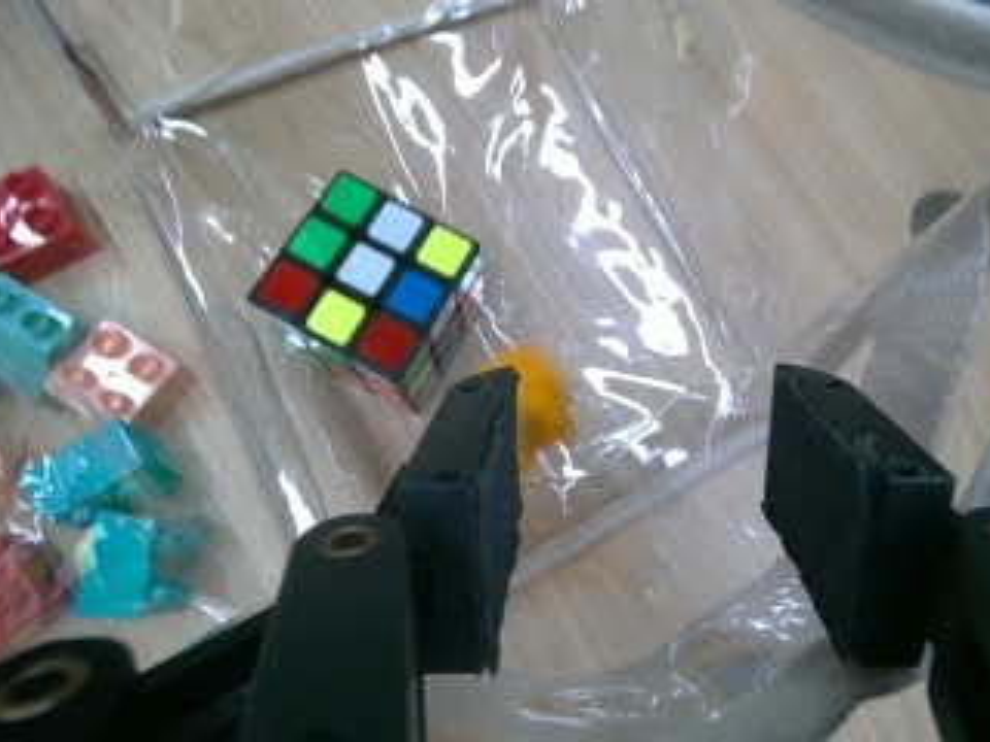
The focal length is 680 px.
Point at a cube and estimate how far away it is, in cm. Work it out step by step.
Location: (119, 378)
Opposite edges: (95, 417), (145, 342)
Span in pixels = sqrt((145 - 95)^2 + (417 - 342)^2) = 90 px
Physical span: about 3.0 cm
Depth = focal length * physical span / span in pixels = 680 * 3.0 / 90 = 22.7 cm
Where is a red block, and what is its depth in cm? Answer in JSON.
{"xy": [29, 236], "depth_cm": 24.5}
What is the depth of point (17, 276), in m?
0.248
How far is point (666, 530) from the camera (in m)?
0.274
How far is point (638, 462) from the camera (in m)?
0.278
